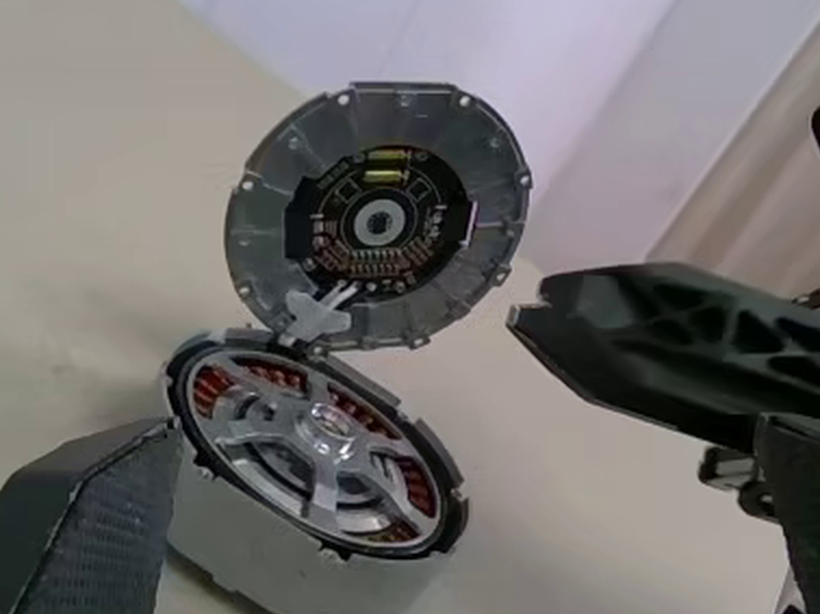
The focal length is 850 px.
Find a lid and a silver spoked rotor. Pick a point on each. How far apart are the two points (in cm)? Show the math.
Lid: pixel (378, 209), depth ≈ 22.0 cm
Silver spoked rotor: pixel (304, 443), depth ≈ 22.8 cm
Difference in the image plane ≈ 6.5 cm
Depth difference = 22.8 - 22.0 = 0.8 cm
Total distance = sqrt(difference in the image plane^2 + depth difference^2) = sqrt(6.5^2 + 0.8^2) = 6.5 cm
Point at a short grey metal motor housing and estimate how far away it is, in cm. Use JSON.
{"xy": [257, 552], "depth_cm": 20.5}
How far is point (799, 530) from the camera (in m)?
0.10
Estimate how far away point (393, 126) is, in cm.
20.4
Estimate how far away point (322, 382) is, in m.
0.26
